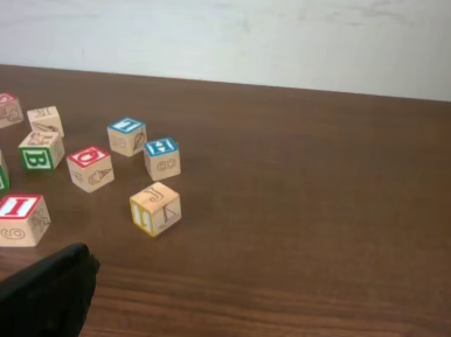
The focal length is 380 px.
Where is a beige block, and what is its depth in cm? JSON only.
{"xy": [19, 220], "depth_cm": 29.3}
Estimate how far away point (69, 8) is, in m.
0.587
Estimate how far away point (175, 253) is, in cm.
31.2
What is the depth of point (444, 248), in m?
0.337
